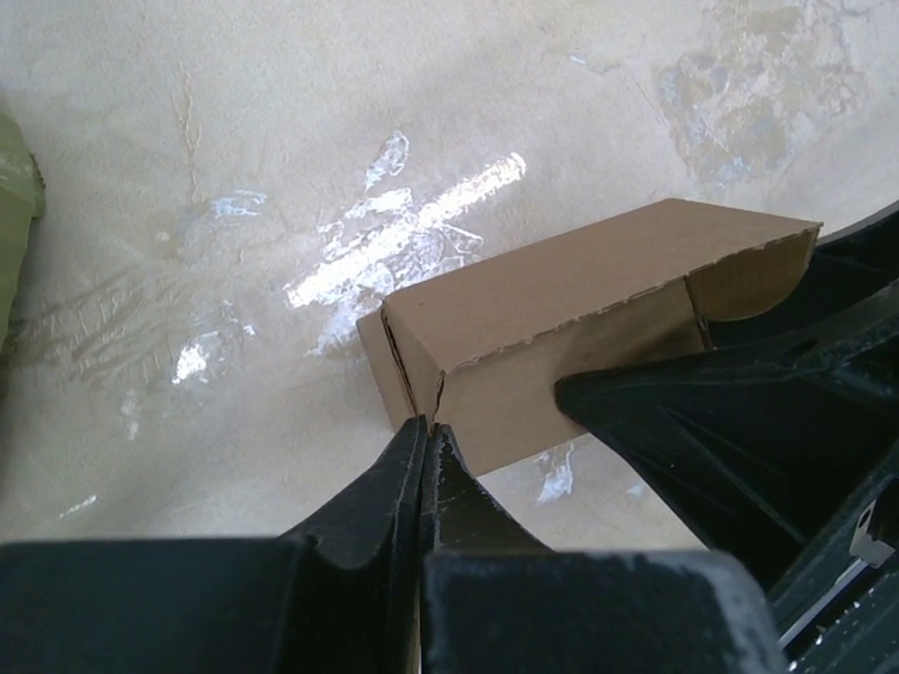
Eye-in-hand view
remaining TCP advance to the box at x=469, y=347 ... 0.7 cm
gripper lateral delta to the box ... 1.1 cm right
